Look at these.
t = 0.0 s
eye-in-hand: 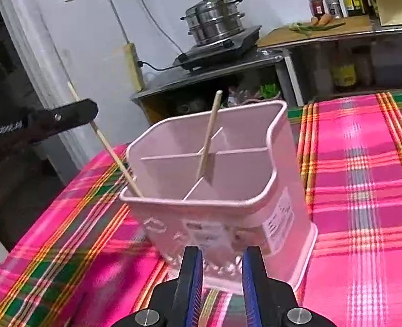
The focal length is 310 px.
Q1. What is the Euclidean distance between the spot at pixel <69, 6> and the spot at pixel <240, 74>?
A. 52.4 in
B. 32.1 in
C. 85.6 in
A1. B

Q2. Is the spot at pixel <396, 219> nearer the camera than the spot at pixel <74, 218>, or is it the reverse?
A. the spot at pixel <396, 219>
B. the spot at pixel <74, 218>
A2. A

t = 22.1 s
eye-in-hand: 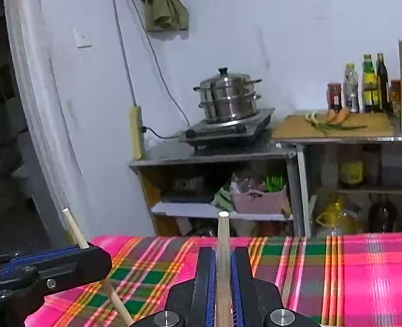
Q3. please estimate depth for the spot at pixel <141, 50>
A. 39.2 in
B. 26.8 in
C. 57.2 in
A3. C

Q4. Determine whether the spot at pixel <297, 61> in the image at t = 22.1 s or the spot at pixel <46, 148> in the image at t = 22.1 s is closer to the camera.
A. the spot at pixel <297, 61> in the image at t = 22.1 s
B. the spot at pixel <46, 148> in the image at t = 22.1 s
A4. B

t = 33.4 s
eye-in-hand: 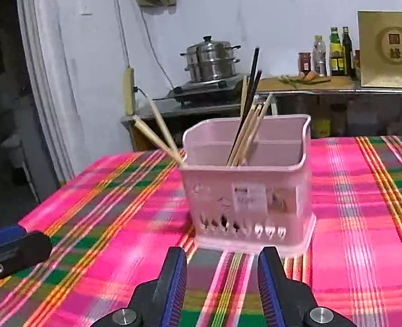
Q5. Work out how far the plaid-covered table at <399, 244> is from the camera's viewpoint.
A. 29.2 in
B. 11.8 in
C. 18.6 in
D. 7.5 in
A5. B

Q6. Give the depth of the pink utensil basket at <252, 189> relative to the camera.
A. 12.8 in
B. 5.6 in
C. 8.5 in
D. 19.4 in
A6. A

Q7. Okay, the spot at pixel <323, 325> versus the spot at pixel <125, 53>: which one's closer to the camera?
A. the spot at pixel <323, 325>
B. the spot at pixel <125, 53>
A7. A

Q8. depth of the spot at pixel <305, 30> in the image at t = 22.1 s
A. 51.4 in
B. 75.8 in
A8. A

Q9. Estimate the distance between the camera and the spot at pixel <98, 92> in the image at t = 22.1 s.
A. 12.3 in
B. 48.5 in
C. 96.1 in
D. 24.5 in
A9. B

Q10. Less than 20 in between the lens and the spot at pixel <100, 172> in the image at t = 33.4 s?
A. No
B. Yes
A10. A

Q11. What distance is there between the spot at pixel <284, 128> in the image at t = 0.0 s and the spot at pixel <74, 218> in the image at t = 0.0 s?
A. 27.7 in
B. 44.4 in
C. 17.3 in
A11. C

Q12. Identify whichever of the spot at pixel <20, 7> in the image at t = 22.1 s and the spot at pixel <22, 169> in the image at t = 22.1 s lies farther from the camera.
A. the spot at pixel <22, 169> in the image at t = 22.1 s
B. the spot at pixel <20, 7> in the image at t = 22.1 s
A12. A

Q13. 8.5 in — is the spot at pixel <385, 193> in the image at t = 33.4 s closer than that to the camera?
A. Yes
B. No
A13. B

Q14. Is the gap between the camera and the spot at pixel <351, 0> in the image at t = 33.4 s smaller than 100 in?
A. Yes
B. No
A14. A

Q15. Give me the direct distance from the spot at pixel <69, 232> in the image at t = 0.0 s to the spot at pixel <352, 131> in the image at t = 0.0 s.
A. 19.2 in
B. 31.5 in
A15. A

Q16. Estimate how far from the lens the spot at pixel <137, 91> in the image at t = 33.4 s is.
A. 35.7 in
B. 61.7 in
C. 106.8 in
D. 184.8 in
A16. B

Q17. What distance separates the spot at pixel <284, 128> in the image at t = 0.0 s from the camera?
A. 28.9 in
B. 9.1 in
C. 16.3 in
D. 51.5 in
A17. B

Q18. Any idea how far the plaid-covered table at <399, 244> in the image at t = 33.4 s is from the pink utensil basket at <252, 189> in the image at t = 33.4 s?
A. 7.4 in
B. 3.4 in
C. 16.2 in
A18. A

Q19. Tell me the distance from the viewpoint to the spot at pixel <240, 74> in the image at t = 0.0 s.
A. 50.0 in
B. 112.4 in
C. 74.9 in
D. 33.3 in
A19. A

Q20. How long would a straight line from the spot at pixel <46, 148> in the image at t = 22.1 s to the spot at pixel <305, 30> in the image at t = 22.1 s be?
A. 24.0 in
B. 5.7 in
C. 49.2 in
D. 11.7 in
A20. C

